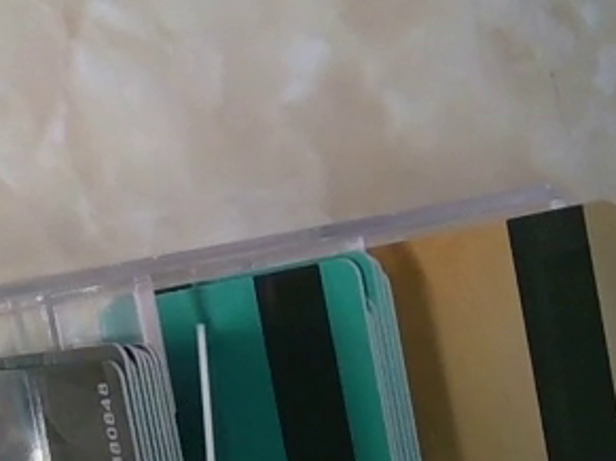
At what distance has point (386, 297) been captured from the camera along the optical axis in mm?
121

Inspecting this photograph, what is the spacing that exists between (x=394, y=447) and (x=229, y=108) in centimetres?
9.4

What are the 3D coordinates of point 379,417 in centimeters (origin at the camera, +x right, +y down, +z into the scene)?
(1.0, 2.7, 11.8)

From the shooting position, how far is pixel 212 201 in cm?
18.2

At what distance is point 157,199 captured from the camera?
0.584ft

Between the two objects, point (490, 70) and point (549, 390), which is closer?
point (549, 390)

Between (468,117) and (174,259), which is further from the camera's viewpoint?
(468,117)

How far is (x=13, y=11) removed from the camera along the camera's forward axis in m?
0.172

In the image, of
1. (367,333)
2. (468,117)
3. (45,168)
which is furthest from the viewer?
(468,117)

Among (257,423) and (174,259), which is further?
(174,259)

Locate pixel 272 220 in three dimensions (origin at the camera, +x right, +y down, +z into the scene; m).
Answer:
(-0.008, -0.002, 0.187)

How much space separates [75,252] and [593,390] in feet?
0.337

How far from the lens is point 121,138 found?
0.177m

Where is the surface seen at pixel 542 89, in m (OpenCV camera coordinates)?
(0.057, -0.034, 0.217)

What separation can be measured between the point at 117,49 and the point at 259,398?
8.9 cm

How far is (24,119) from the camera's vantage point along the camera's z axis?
17.0 centimetres

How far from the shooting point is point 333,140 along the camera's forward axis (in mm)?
194

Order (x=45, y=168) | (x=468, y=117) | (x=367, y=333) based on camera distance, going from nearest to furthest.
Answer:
(x=367, y=333), (x=45, y=168), (x=468, y=117)

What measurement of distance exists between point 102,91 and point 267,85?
0.121 feet

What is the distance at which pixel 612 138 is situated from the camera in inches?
8.77

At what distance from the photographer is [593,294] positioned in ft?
0.404

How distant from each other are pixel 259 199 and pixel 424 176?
4.1 centimetres

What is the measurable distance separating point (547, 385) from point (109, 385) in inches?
2.56
